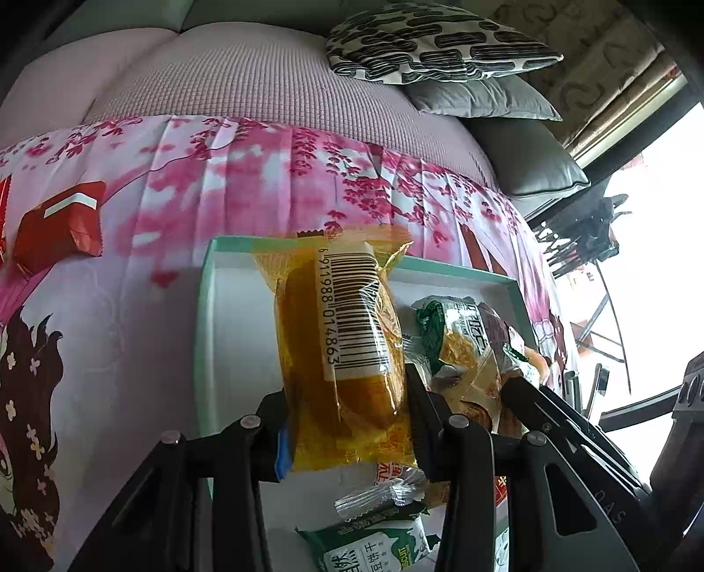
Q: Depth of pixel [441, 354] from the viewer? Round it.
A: Its depth is about 15 cm.
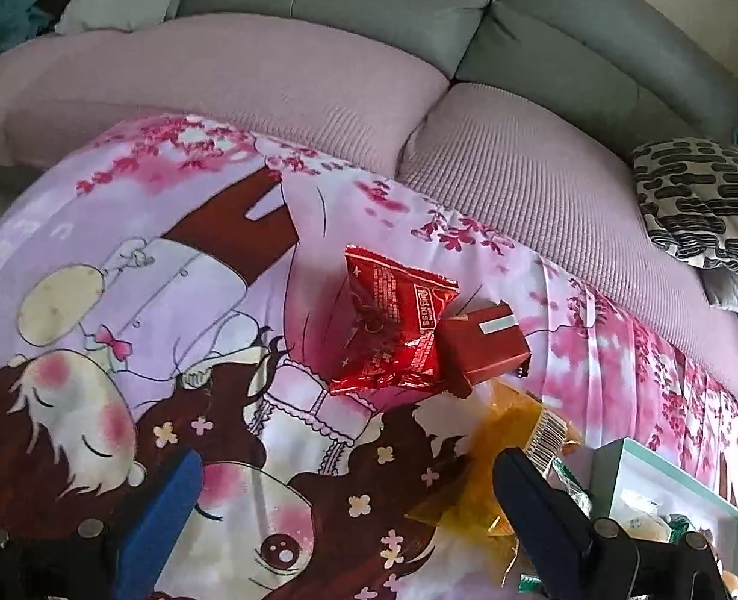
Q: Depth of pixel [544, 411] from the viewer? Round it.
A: Its depth is about 18 cm.
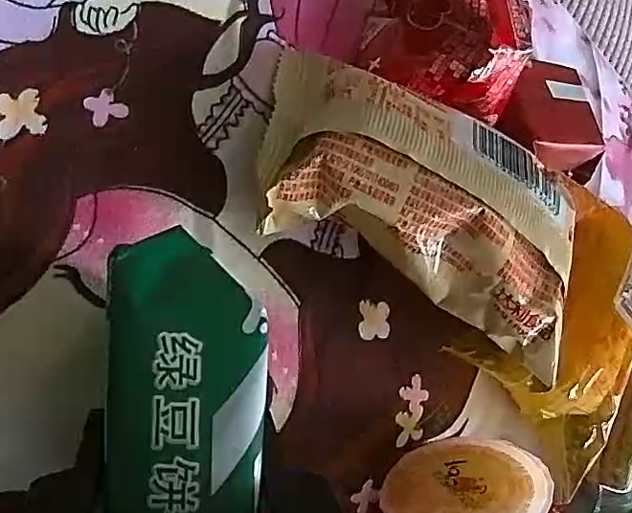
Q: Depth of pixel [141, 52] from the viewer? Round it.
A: Its depth is about 14 cm.
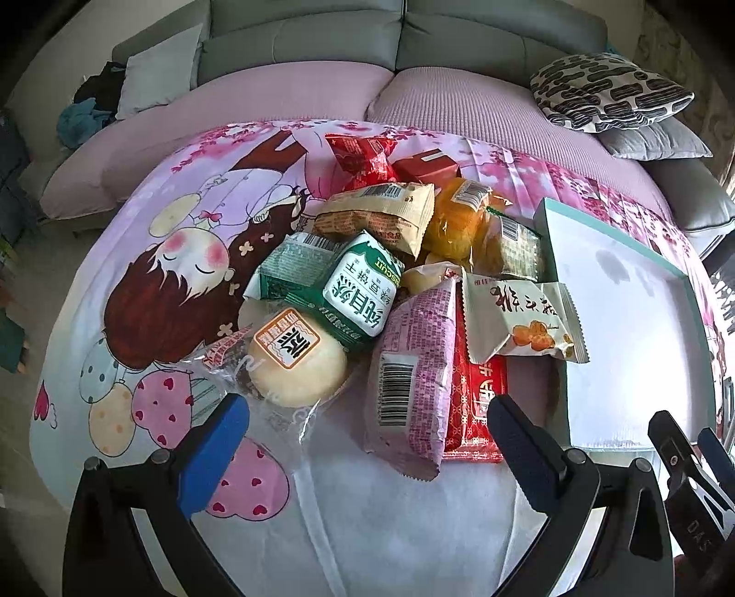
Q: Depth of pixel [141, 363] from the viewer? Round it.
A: Its depth is about 17 cm.
